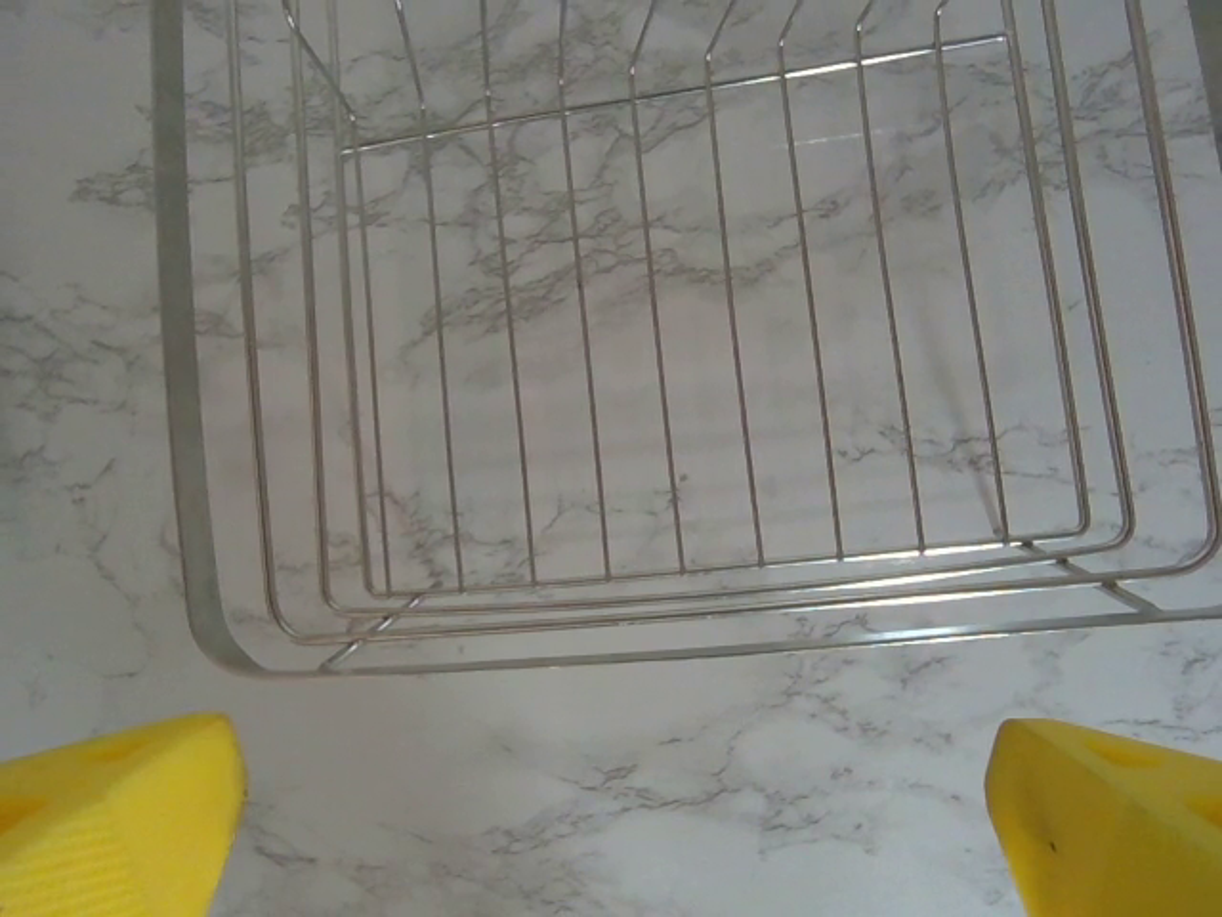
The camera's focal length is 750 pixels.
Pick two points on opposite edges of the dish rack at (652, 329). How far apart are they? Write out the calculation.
Real span ≈ 34.6 cm
Edge pixels: (165, 340), (1190, 304)
Span in the image = √((1190 - 165)² + (340 - 304)²) = 1026 px
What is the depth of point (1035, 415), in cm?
30.2
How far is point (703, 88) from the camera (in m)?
0.331
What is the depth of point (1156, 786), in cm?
7.1
